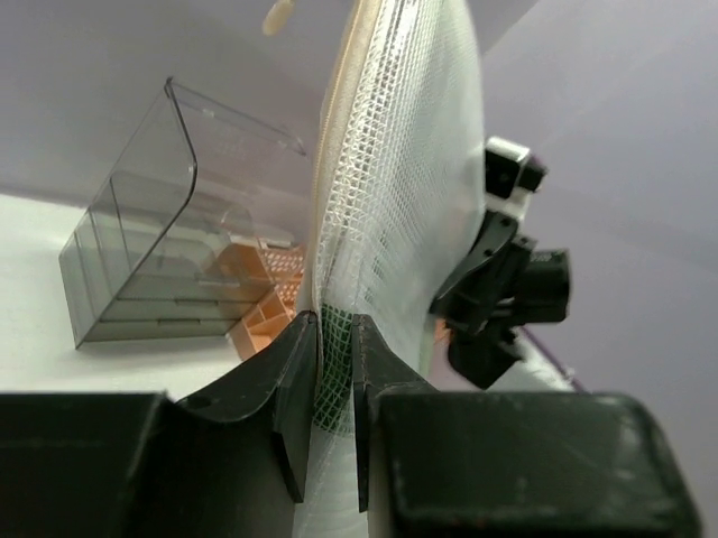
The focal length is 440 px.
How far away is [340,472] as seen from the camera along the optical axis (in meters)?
0.162

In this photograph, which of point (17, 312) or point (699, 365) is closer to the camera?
point (17, 312)

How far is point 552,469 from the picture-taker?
0.100 feet

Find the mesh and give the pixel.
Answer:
(393, 168)

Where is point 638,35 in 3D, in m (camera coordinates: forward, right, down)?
(0.765, 0.506, -0.418)

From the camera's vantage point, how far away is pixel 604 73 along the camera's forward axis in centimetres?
79.4

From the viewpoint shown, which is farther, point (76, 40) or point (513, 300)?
point (76, 40)

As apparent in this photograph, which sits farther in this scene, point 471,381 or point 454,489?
point 471,381

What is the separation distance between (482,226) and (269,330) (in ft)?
1.779

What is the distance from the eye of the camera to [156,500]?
37mm

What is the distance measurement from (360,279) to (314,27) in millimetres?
667

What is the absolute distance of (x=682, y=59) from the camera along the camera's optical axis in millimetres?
723

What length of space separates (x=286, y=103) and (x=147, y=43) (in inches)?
10.03

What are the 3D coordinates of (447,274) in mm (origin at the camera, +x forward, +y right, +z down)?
(307, 67, 1)

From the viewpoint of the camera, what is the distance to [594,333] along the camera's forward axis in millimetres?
773

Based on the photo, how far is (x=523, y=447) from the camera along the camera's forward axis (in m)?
0.031

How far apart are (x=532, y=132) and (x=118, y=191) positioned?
0.745m

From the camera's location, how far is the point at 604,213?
780mm
